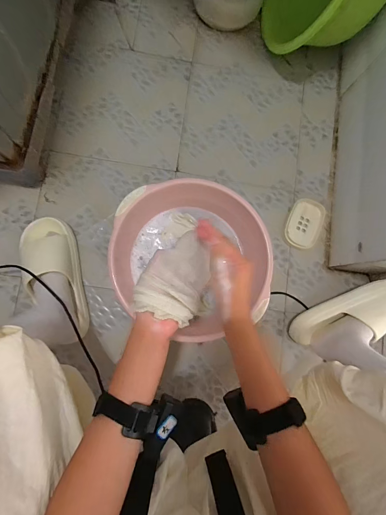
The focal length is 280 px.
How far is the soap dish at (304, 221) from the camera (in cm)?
66.5
